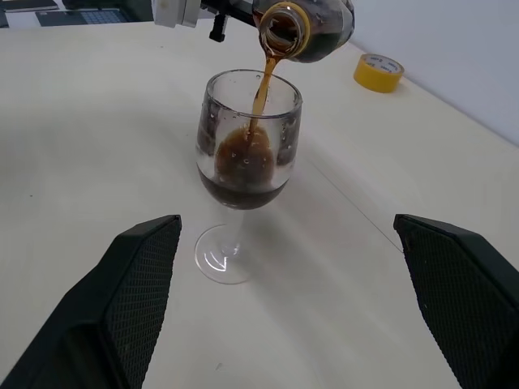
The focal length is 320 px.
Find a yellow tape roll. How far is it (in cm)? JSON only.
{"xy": [381, 72], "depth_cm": 58.9}
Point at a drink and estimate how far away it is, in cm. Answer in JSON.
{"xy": [261, 91], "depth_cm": 20.7}
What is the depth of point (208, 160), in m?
0.202
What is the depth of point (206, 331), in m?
0.265
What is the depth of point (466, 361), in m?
0.069
